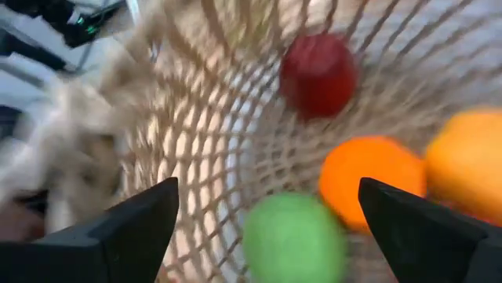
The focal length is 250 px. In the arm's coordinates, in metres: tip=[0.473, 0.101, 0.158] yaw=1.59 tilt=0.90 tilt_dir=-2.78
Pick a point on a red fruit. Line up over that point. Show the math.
Red fruit: pixel (318, 75)
Where the gripper would land: (312, 219)
Offset right in the image ≈ 0.020 m
Offset up in the image ≈ 0.115 m
Image right, in the arm's axes = (cos(yaw), sin(yaw)) = (cos(1.59), sin(1.59)) = (-0.019, 1.000)
Image up, in the arm's axes = (-sin(yaw), cos(yaw)) = (-1.000, -0.019)
Move = offset right * image right + offset up * image up = 0.020 * (-0.019, 1.000) + 0.115 * (-1.000, -0.019) = (-0.115, 0.018) m
Target = tip + move = (0.473, 0.101) + (-0.115, 0.018) = (0.358, 0.119) m
Distance to move = sqrt((-0.115)^2 + 0.018^2) = 0.116 m
Lined up before the move (within 0.02 m)? 0.116 >= 0.02, so no
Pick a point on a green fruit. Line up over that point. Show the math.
Green fruit: pixel (293, 240)
Where the gripper would land: (312, 219)
Offset right in the image ≈ -0.012 m
Offset up in the image ≈ -0.014 m
Image right, in the arm's axes = (cos(yaw), sin(yaw)) = (cos(1.59), sin(1.59)) = (-0.019, 1.000)
Image up, in the arm's axes = (-sin(yaw), cos(yaw)) = (-1.000, -0.019)
Move = offset right * image right + offset up * image up = -0.012 * (-0.019, 1.000) + (-0.014) * (-1.000, -0.019) = (0.014, -0.012) m
Target = tip + move = (0.473, 0.101) + (0.014, -0.012) = (0.487, 0.089) m
Distance to move = sqrt(0.014^2 + (-0.012)^2) = 0.018 m
Lined up before the move (within 0.02 m)? 0.018 < 0.02, so yes
